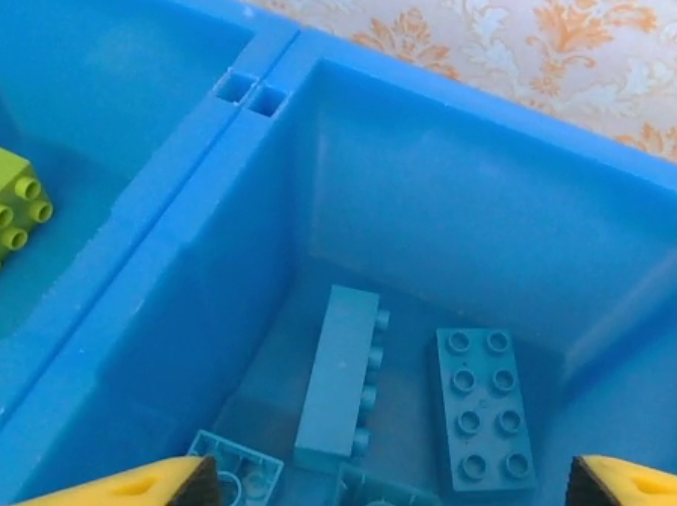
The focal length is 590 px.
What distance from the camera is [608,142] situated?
0.177 m

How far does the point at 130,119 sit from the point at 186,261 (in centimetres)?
12.4

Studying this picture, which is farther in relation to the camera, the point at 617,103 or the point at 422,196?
the point at 617,103

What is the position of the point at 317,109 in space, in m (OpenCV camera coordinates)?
(-0.007, -0.047, 0.196)

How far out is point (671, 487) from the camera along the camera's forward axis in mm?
74

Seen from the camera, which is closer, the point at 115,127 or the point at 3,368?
the point at 3,368

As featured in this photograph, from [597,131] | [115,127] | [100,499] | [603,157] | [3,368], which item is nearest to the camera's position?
[100,499]

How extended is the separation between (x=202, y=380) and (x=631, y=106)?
0.227 metres

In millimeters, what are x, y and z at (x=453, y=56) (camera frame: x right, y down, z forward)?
(57, -98, 291)

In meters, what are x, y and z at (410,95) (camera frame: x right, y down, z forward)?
(0.023, -0.049, 0.182)

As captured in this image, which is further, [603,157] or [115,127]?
[115,127]

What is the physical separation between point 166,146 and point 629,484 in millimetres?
133

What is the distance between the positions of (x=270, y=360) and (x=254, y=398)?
17 mm

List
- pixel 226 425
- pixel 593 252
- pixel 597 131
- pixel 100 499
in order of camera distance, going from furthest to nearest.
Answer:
pixel 597 131, pixel 226 425, pixel 593 252, pixel 100 499

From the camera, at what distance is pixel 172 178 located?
15.5cm

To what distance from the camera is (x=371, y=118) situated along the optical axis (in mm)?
194

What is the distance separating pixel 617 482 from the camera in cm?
7.5

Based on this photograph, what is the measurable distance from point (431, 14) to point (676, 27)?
10.8cm

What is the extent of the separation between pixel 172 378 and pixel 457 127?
11.3 cm

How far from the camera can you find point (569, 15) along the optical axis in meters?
0.251

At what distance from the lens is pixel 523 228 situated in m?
0.204

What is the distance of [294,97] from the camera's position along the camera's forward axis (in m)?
0.176

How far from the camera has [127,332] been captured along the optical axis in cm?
13.4
